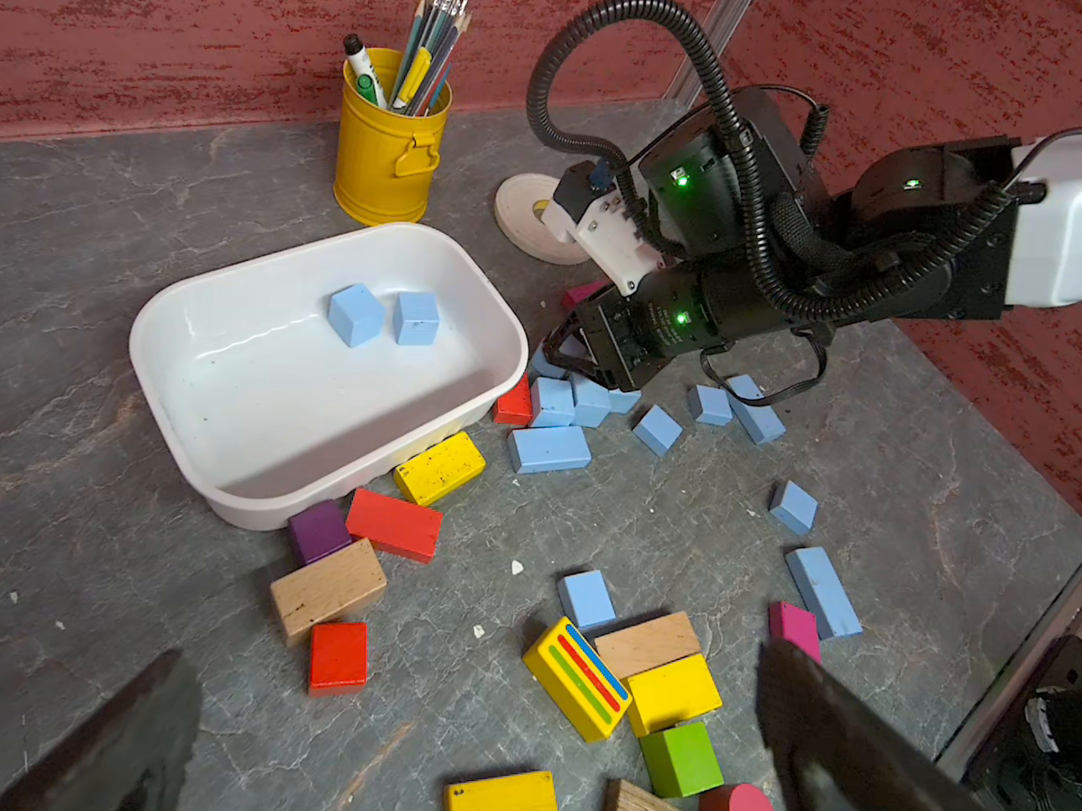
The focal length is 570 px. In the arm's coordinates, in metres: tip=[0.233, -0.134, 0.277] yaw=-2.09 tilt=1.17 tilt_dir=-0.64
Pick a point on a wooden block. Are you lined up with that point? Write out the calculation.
Wooden block: at (336, 584)
Spot straight below the gripper: (342, 789)
Gap right in the picture ≈ -0.019 m
Gap up in the picture ≈ 0.087 m
Picture right, in the arm's axes = (cos(yaw), sin(yaw)) = (cos(-2.09), sin(-2.09)) = (-0.496, -0.868)
Picture up, in the arm's axes = (-sin(yaw), cos(yaw)) = (0.868, -0.496)
Move = gap right * picture right + gap up * picture up = -0.019 * (-0.496, -0.868) + 0.087 * (0.868, -0.496) = (0.085, -0.027) m
New position = tip + move = (0.233, -0.134) + (0.085, -0.027) = (0.318, -0.161) m
Length of the move = sqrt(0.085^2 + (-0.027)^2) = 0.089 m
Lined up (within 0.02 m)? 0.089 >= 0.02, so no
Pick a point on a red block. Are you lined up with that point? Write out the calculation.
Red block: at (397, 525)
Spot straight below the gripper: (342, 789)
Gap right in the picture ≈ 0.015 m
Gap up in the picture ≈ 0.129 m
Picture right, in the arm's axes = (cos(yaw), sin(yaw)) = (cos(-2.09), sin(-2.09)) = (-0.496, -0.868)
Picture up, in the arm's axes = (-sin(yaw), cos(yaw)) = (0.868, -0.496)
Move = gap right * picture right + gap up * picture up = 0.015 * (-0.496, -0.868) + 0.129 * (0.868, -0.496) = (0.105, -0.077) m
New position = tip + move = (0.233, -0.134) + (0.105, -0.077) = (0.338, -0.211) m
Length of the move = sqrt(0.105^2 + (-0.077)^2) = 0.130 m
Lined up (within 0.02 m)? 0.130 >= 0.02, so no
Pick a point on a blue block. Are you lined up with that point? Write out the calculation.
Blue block: at (812, 571)
Spot straight below the gripper: (342, 789)
Gap right in the picture ≈ 0.338 m
Gap up in the picture ≈ 0.132 m
Picture right, in the arm's axes = (cos(yaw), sin(yaw)) = (cos(-2.09), sin(-2.09)) = (-0.496, -0.868)
Picture up, in the arm's axes = (-sin(yaw), cos(yaw)) = (0.868, -0.496)
Move = gap right * picture right + gap up * picture up = 0.338 * (-0.496, -0.868) + 0.132 * (0.868, -0.496) = (-0.053, -0.359) m
New position = tip + move = (0.233, -0.134) + (-0.053, -0.359) = (0.180, -0.493) m
Length of the move = sqrt((-0.053)^2 + (-0.359)^2) = 0.363 m
Lined up (within 0.02 m)? 0.363 >= 0.02, so no
